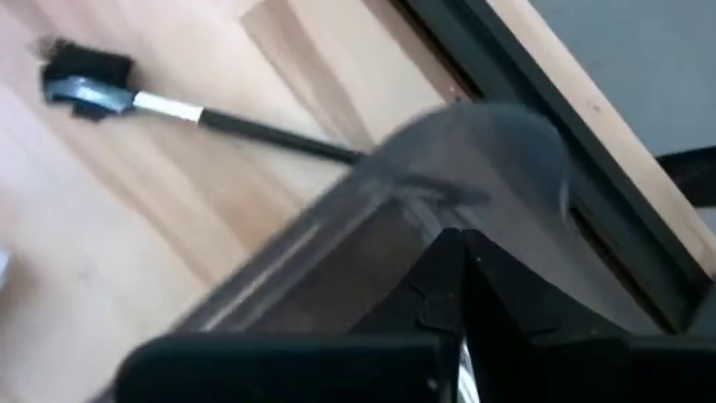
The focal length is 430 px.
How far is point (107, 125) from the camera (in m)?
0.142
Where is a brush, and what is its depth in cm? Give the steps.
Location: (83, 71)
Edge pixels: (41, 69), (360, 158)
Size in the image = √((360 − 41)² + (158 − 69)²) = 331 px
True size ≈ 10.6 cm
Distance = focal length × true size / size in the image = 430 × 10.6 / 331 = 13.8 cm
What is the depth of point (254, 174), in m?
0.148
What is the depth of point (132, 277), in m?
0.138
